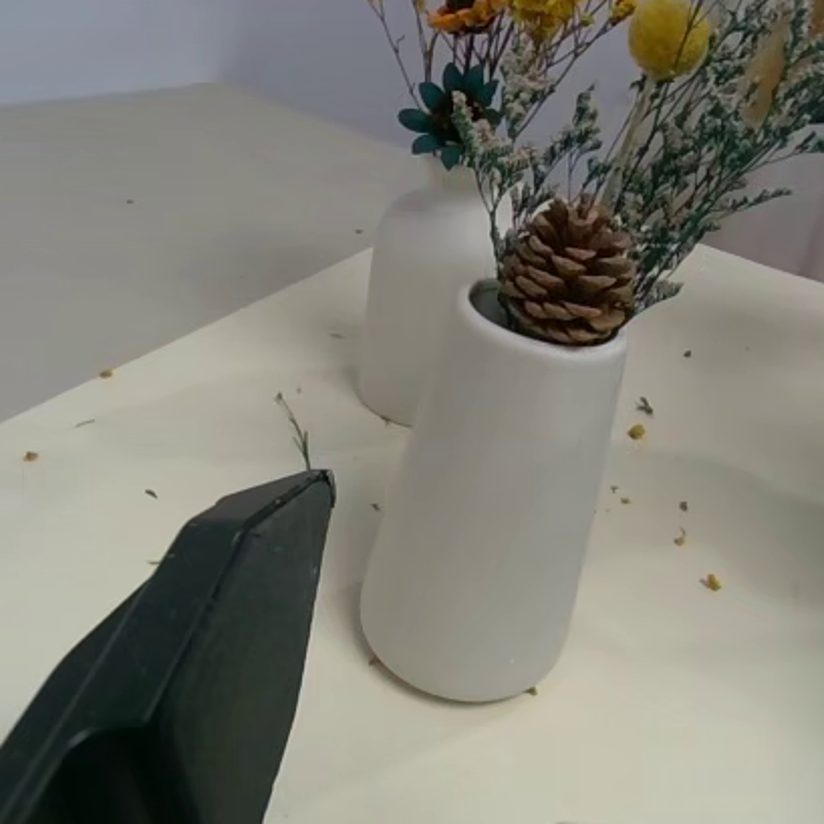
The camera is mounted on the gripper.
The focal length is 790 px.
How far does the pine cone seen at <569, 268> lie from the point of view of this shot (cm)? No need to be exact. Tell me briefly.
The distance between the lens and the pine cone seen at <569, 268> is 21cm.
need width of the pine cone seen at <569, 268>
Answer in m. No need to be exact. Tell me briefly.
Width-wise, the pine cone seen at <569, 268> comes in at 0.04m.
